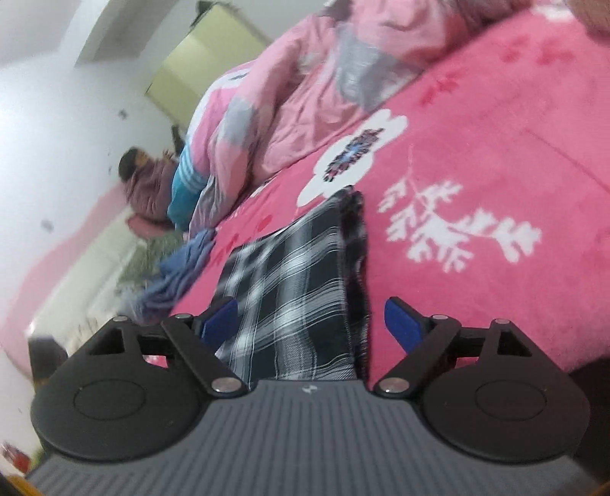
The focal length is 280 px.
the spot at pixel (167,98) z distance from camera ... 217.6 centimeters.
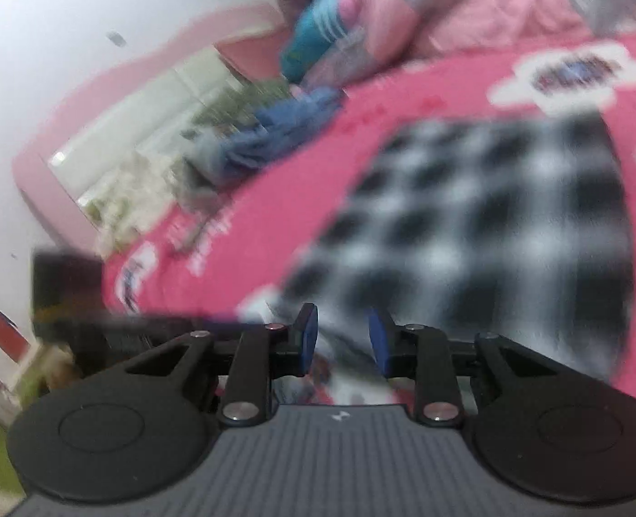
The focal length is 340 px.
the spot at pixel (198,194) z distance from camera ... 71.9 centimeters.
